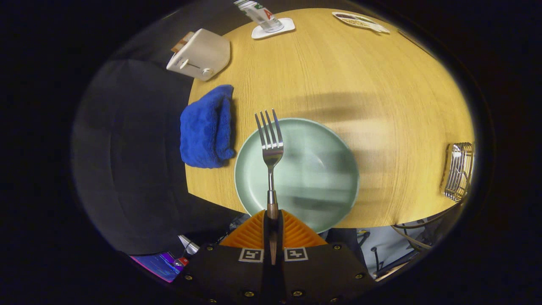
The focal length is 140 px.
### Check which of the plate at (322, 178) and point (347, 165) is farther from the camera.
plate at (322, 178)

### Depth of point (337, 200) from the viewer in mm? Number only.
173

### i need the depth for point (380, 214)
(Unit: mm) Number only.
146

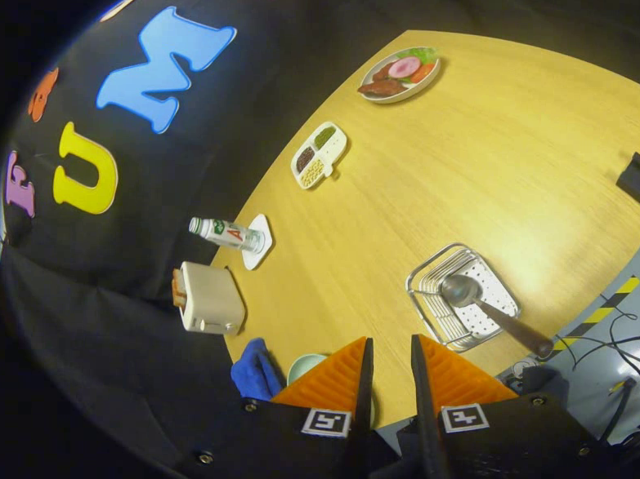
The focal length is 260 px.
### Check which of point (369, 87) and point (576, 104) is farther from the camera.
point (369, 87)

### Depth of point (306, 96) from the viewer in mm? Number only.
639

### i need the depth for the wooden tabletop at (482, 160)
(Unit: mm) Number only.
293

